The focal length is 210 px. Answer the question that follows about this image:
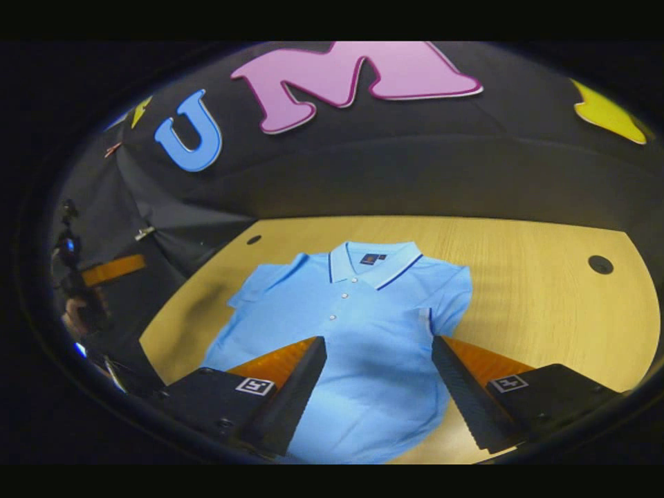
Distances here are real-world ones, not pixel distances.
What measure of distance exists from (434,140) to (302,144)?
0.238 m

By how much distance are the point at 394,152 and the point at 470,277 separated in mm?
272

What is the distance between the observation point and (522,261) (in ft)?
0.832

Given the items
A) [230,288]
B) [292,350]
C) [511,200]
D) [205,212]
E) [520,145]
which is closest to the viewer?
[292,350]

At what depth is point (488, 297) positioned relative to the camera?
0.237 meters

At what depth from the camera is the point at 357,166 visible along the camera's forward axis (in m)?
0.372

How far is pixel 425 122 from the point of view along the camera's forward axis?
23.0cm

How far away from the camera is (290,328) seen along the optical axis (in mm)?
321

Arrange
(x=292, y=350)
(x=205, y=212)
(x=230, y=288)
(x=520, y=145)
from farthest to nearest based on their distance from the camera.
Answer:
(x=205, y=212) > (x=230, y=288) > (x=520, y=145) > (x=292, y=350)

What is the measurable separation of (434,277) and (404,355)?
0.494ft

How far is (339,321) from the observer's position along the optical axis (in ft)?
0.991

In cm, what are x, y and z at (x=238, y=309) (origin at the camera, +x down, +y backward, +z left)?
(14.2, -40.7, 21.5)

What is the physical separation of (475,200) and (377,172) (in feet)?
0.676

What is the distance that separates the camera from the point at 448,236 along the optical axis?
0.376 metres

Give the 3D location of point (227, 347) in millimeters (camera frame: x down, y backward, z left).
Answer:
(210, -328, 225)

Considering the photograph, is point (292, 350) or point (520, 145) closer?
point (292, 350)

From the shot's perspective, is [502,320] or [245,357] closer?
[502,320]

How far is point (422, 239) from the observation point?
0.395 m

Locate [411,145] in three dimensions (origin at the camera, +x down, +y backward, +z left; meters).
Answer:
(-0.198, -0.284, -0.117)

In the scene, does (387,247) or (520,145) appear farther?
(387,247)

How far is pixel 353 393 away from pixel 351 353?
6.9cm

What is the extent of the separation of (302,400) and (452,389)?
0.279 feet

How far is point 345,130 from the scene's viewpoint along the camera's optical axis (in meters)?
0.298
